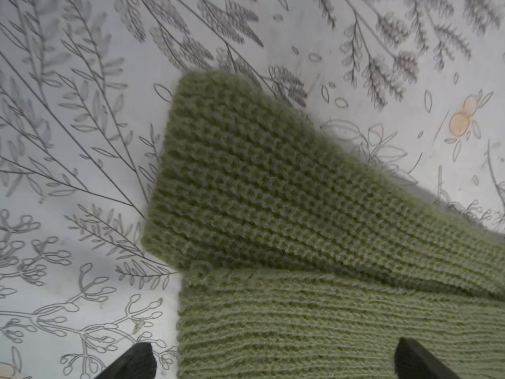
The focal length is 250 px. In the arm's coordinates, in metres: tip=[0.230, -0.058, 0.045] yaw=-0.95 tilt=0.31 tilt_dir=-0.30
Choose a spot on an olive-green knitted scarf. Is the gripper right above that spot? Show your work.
Olive-green knitted scarf: pixel (302, 247)
Where the gripper would land: (252, 290)
Error right in the picture ≈ 0.024 m
Error up in the picture ≈ 0.025 m
Picture right, in the arm's axes = (cos(yaw), sin(yaw)) = (cos(-0.95), sin(-0.95)) = (0.582, -0.813)
Picture up, in the arm's axes = (-sin(yaw), cos(yaw)) = (0.813, 0.582)
Move = error right × picture right + error up × picture up = 0.024 × (0.582, -0.813) + 0.025 × (0.813, 0.582) = (0.034, -0.005) m
New position = tip + move = (0.230, -0.058) + (0.034, -0.005) = (0.264, -0.063) m
Distance to move = √(0.034² + (-0.005)²) = 0.034 m
Lined up (within 0.02 m)? 0.034 ≥ 0.02, so no
